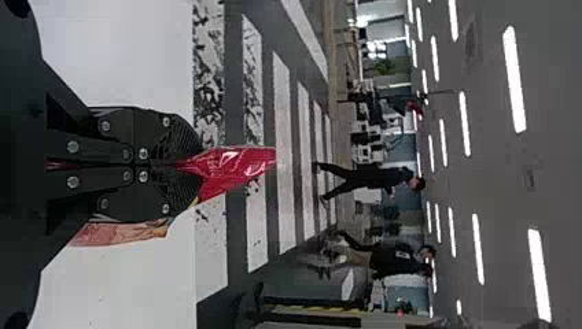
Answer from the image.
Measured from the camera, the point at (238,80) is 249.5 centimetres away.
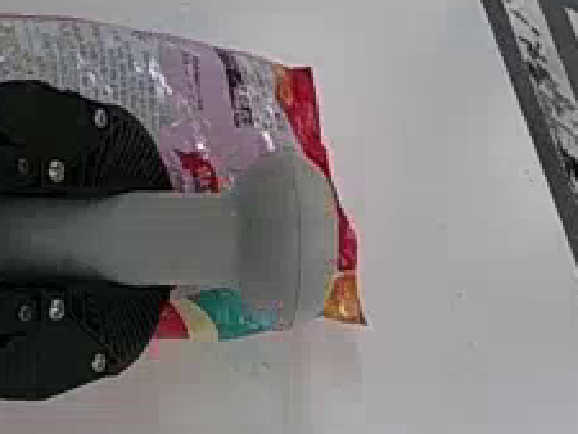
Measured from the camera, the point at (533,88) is 242.9 centimetres away.
